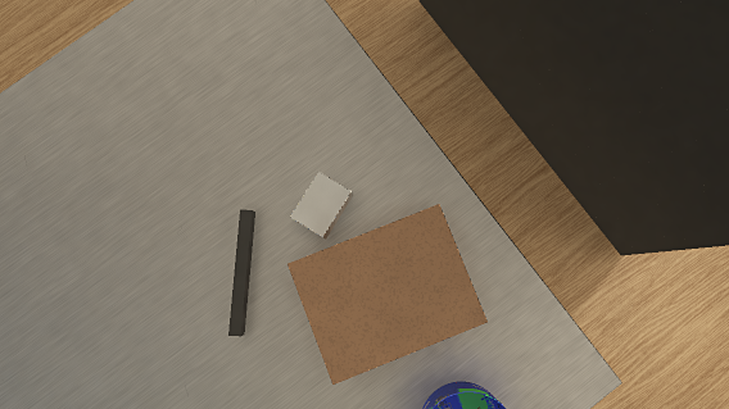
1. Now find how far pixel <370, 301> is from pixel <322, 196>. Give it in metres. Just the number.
0.155
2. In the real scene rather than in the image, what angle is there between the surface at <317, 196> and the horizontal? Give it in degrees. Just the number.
0
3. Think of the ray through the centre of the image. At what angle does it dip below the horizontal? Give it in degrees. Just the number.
82
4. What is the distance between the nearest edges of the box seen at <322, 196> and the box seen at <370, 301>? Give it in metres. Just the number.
0.019
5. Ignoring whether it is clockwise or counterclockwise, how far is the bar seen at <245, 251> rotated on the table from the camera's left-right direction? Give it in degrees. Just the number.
86
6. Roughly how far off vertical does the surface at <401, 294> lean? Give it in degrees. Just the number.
90
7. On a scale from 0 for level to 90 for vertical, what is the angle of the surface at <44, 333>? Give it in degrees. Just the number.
0
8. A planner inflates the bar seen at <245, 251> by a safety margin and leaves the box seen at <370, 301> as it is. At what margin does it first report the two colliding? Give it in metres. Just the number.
0.063
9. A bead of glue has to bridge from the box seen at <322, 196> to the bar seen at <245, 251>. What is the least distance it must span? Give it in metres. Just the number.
0.053
